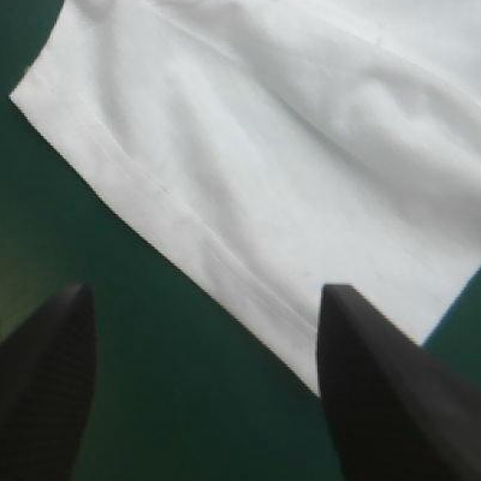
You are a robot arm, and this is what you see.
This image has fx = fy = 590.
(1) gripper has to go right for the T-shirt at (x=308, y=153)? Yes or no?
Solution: yes
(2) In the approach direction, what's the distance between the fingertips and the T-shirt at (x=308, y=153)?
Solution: 12.0 cm
